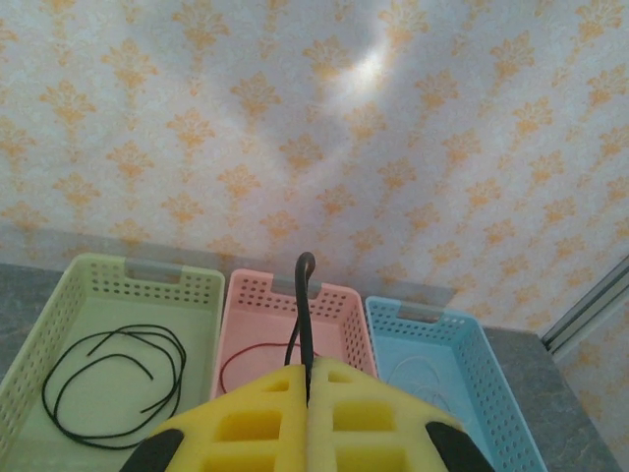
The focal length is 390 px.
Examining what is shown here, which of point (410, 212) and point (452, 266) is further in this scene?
point (452, 266)

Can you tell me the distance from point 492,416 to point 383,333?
204 millimetres

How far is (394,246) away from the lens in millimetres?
637

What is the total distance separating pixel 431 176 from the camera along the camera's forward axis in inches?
21.90

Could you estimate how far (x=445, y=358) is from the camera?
0.682 meters

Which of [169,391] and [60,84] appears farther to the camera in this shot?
[169,391]

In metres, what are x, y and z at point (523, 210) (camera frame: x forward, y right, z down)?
(0.609, 0.339, -0.041)

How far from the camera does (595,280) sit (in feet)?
2.391

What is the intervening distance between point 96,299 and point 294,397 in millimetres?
605

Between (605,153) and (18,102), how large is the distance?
776mm

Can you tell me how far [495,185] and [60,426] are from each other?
64.8 cm

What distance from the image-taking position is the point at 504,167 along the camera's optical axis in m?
0.555

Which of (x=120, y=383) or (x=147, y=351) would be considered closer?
(x=120, y=383)

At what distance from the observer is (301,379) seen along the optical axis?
80 mm

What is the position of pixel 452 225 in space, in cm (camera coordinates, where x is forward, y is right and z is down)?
(61.8, 22.9, -1.8)

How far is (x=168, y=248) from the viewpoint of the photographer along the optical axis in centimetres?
60.1

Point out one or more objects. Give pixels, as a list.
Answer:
- thin black cable (302, 295)

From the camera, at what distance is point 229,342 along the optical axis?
58.7 centimetres
